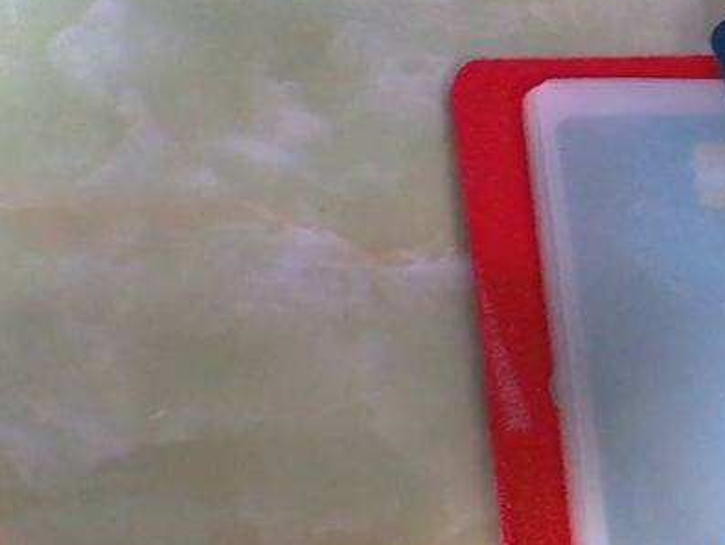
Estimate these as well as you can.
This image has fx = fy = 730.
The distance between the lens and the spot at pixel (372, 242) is 4 inches.
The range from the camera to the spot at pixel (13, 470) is 4 inches.
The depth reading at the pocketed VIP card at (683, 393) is 4 inches.
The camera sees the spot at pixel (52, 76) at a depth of 4 inches.
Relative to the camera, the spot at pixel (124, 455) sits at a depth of 4 inches.
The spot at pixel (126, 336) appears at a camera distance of 4 inches.
